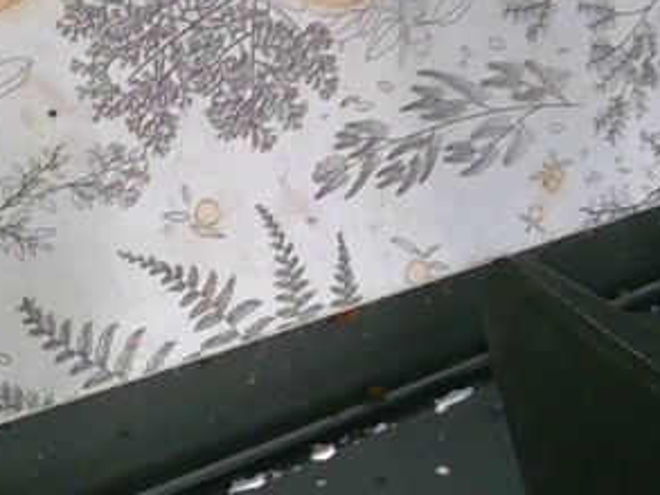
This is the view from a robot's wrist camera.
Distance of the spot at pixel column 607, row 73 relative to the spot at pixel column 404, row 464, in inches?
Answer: Roughly 6.1 inches
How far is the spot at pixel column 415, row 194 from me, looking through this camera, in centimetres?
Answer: Roughly 30.5 centimetres
